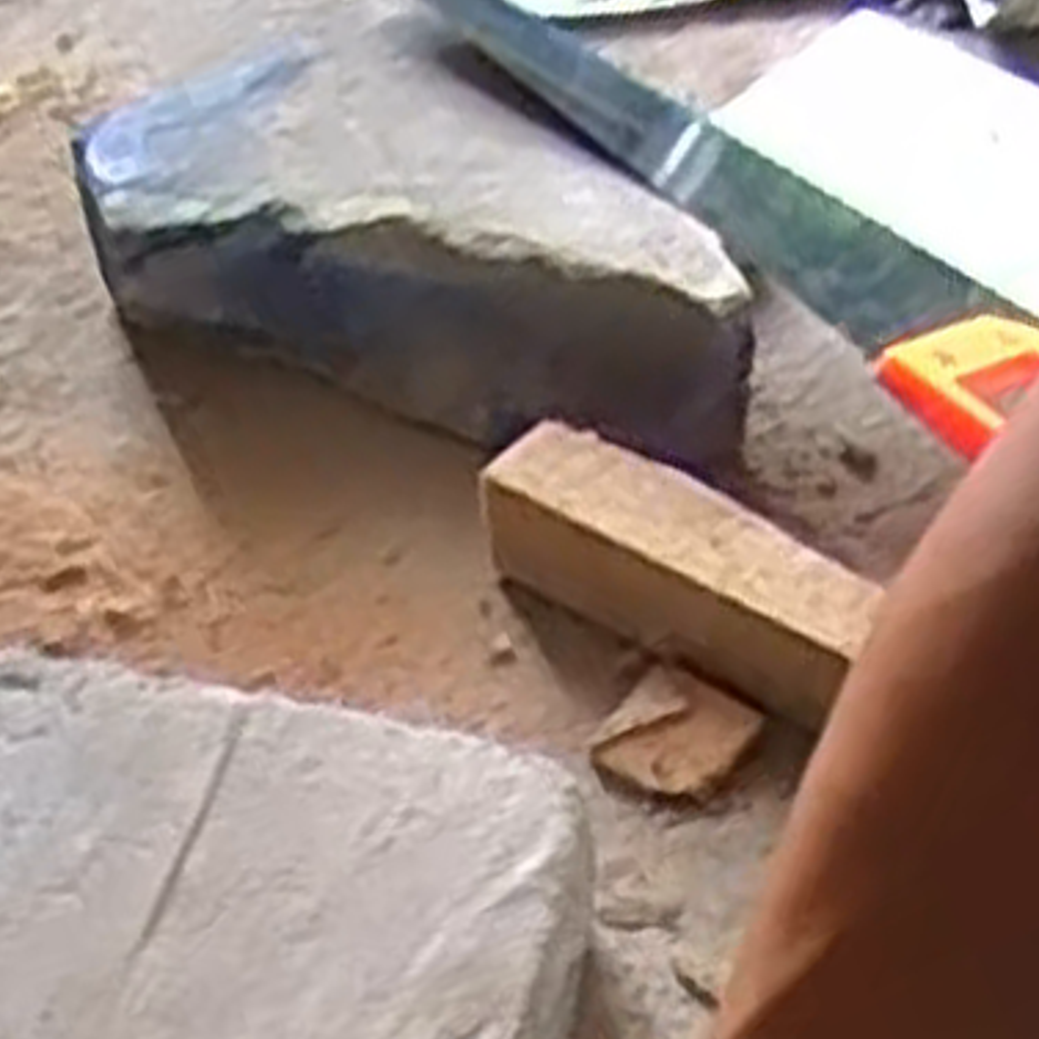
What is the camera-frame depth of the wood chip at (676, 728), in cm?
71.4
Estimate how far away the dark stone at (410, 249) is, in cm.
83.1
